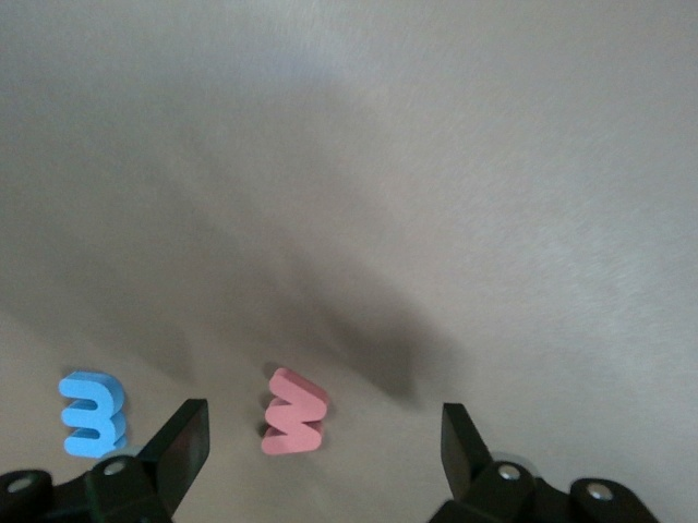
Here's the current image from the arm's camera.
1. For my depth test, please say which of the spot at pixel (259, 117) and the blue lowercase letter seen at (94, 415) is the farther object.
the blue lowercase letter seen at (94, 415)
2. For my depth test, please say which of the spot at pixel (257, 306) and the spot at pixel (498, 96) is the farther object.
the spot at pixel (257, 306)
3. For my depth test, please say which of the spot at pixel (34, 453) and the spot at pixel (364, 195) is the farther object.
the spot at pixel (34, 453)
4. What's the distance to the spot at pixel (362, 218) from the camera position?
0.155 metres
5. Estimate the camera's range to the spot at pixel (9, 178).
0.164 metres
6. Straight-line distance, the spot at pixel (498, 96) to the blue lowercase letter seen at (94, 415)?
0.202 metres
